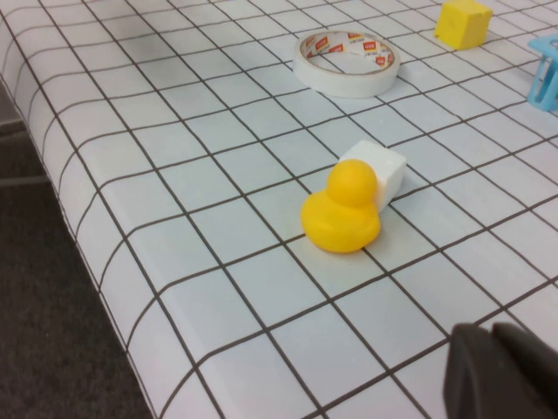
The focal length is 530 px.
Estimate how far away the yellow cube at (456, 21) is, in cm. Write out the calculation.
Actual span ~ 4.7 cm
Edges: (439, 16), (486, 31)
Apparent span = sqrt((486 - 439)**2 + (31 - 16)**2) = 49 px
Depth = focal length * actual span / apparent span = 530 * 4.7 / 49 = 50.8 cm
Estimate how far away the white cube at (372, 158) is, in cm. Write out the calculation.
Actual span ~ 3.9 cm
Edges: (359, 141), (397, 191)
Apparent span = sqrt((397 - 359)**2 + (191 - 141)**2) = 63 px
Depth = focal length * actual span / apparent span = 530 * 3.9 / 63 = 32.8 cm
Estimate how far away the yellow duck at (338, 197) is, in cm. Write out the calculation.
Actual span ~ 5.1 cm
Edges: (336, 165), (343, 252)
Apparent span = sqrt((343 - 336)**2 + (252 - 165)**2) = 87 px
Depth = focal length * actual span / apparent span = 530 * 5.1 / 87 = 31.1 cm
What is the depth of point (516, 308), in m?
0.282
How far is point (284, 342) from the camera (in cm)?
25.5
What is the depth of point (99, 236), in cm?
31.1
